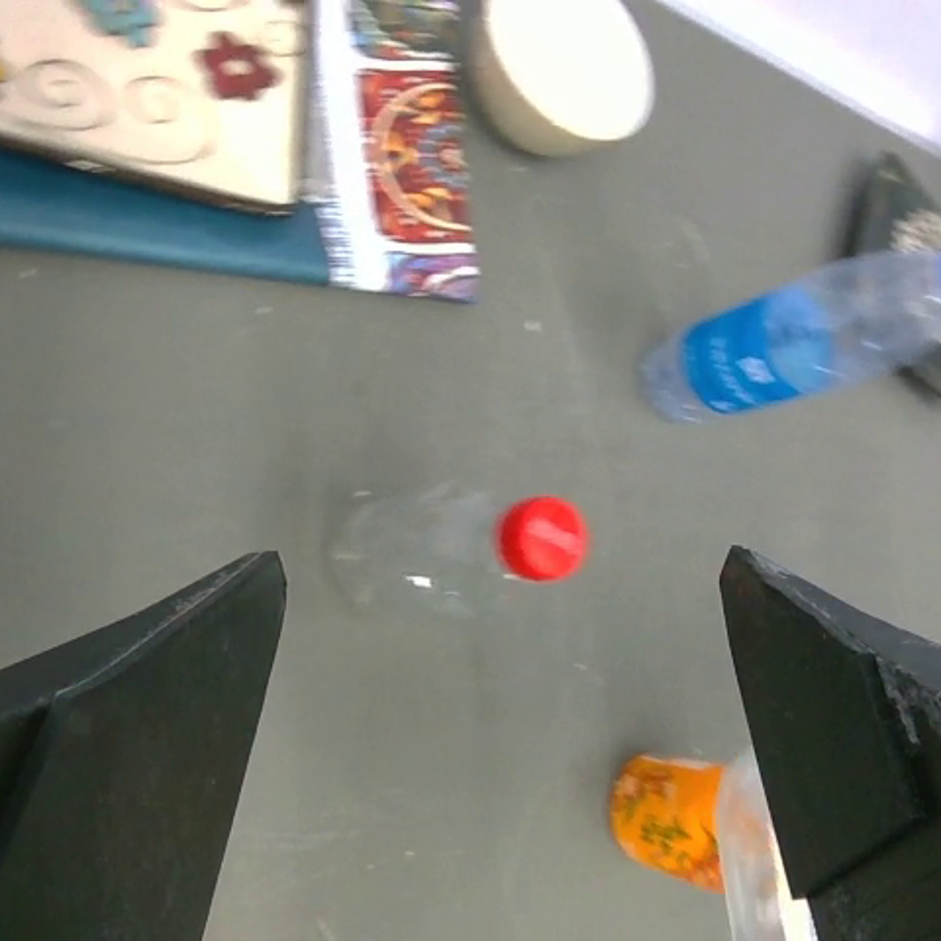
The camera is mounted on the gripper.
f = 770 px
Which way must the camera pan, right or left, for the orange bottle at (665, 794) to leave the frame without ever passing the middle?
left
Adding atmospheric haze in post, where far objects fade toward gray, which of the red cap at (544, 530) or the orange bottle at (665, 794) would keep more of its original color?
the red cap
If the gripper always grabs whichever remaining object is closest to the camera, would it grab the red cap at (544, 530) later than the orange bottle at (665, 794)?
no
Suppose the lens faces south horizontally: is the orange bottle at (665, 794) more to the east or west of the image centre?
west
